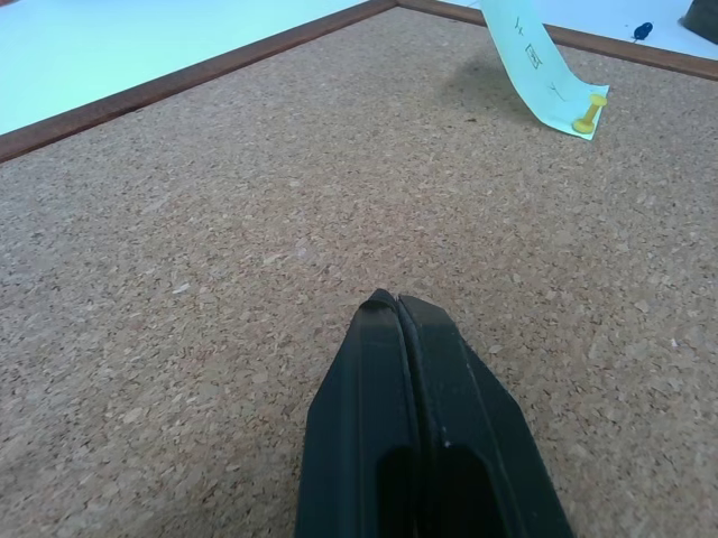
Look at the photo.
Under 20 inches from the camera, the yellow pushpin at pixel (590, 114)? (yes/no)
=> yes
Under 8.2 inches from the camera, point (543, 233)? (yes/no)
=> yes
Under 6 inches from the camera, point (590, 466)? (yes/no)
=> yes
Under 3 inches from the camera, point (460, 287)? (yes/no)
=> no
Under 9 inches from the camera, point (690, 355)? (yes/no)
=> yes
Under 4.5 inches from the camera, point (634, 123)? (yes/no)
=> no
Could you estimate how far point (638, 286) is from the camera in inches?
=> about 4.7 inches
